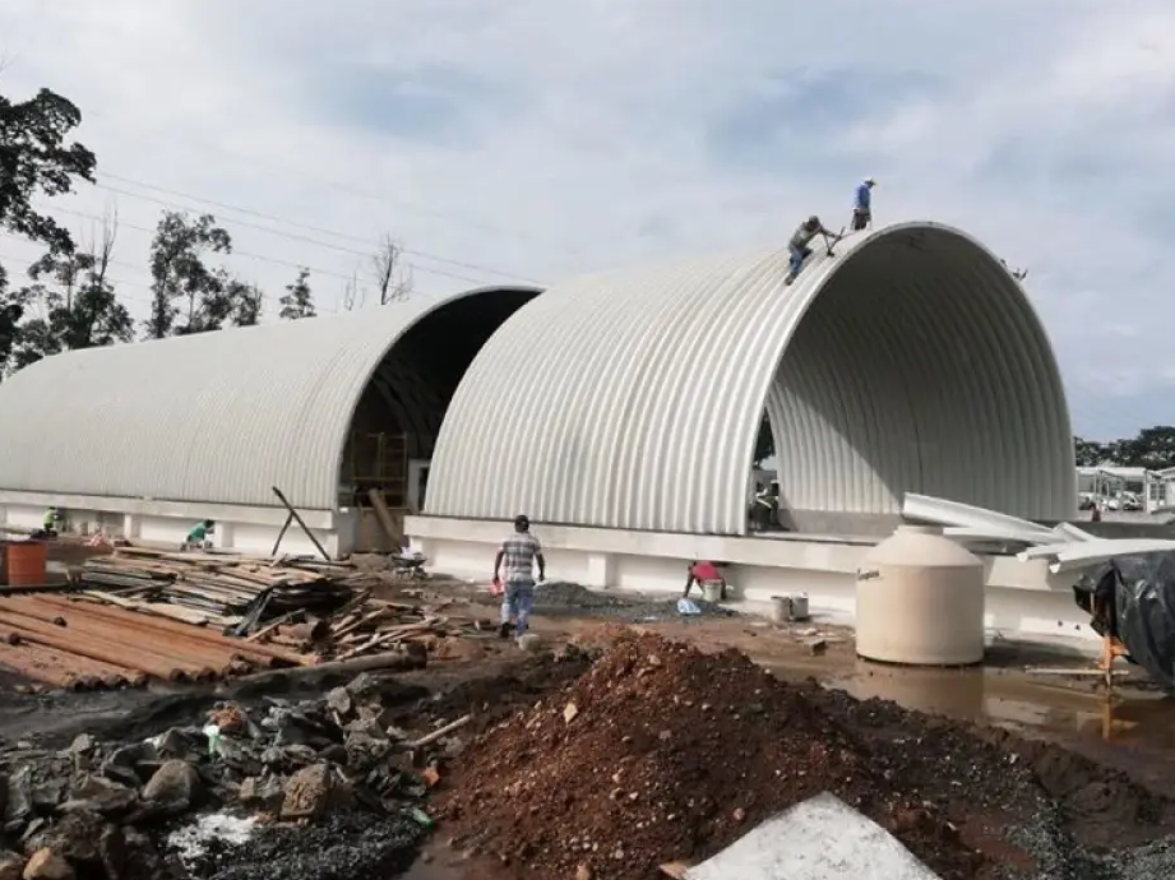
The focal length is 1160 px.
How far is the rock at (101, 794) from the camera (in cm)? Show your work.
Endpoints: (70, 792), (135, 800)
Real size ≈ 38.5 cm
Size in pixels = √((135 - 70)² + (800 - 792)²) = 65 px
Distance = focal length × real size / size in pixels = 1160 × 38.5 / 65 = 687.1 cm
